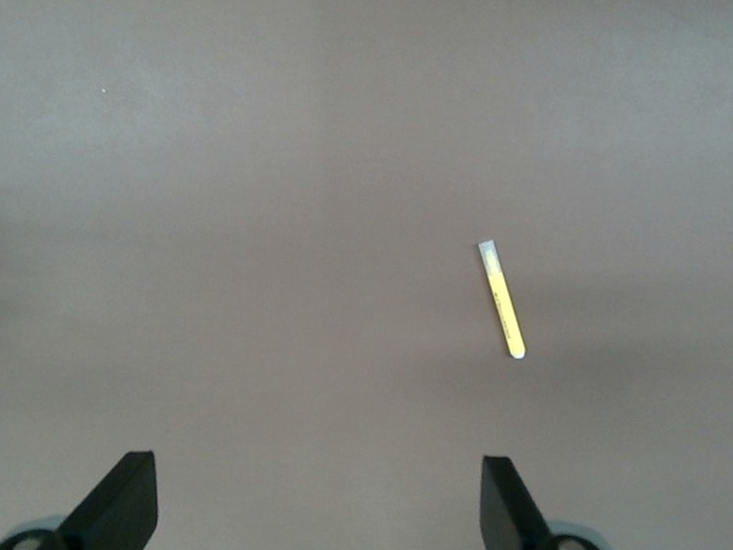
1. Compute the depth of point 665,326 in camera coordinates. I need it in cm. Round it.
61 centimeters
2. What's the z-distance of point 113,176 from the camera? I need it in cm. Round it.
56 centimeters
3. Please compare point 696,540 and point 479,125 and say which is nearer to the camera.
Point 479,125
4. So how far away from us is point 160,545 in this picture? I need it in cm. Round it.
63 centimeters
5. Between point 696,540 and point 459,307, how far is it? I need it in cm. Round it.
41 centimeters
6. What's the range from the camera to point 459,307? I need it in cm. Round it.
60 centimeters
7. Point 665,326 to point 479,125, how far? I need it in cm. Round it.
30 centimeters
8. Estimate the camera's range to point 273,370. I need it in cm. Round it.
60 centimeters
